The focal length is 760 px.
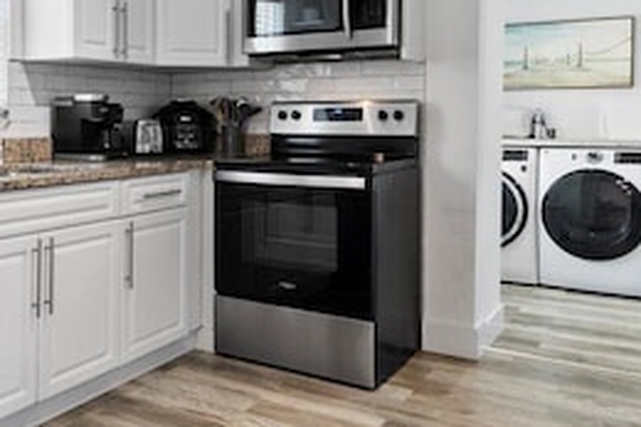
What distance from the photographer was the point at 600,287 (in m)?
5.49

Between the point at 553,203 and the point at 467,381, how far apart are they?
239cm

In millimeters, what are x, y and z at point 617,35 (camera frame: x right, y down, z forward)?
(2126, -1349, 6213)

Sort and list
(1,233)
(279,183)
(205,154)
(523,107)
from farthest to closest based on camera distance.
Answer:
1. (523,107)
2. (205,154)
3. (279,183)
4. (1,233)

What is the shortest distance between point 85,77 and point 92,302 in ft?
4.30

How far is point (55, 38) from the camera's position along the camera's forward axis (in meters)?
3.13

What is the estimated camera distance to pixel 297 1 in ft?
11.8

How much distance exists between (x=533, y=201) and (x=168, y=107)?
275 cm

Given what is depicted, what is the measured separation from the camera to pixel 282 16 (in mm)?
3630

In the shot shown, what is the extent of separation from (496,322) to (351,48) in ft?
5.27

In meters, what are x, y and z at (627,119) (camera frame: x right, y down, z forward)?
(2.09, -0.70, 6.01)

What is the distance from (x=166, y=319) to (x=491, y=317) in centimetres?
167

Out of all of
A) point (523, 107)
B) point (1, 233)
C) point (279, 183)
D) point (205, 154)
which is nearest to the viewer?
point (1, 233)

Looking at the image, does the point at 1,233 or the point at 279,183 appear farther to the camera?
the point at 279,183

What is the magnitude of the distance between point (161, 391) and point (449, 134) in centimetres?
176

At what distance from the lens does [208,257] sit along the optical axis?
3557mm

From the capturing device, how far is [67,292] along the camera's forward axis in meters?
2.71

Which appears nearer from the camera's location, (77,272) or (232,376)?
(77,272)

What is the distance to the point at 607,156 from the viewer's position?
18.1ft

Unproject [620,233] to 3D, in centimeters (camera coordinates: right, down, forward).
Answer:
(181, 9, 543)

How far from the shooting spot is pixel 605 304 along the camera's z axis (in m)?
5.21

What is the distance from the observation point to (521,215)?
18.5 feet

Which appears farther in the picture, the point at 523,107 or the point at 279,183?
the point at 523,107
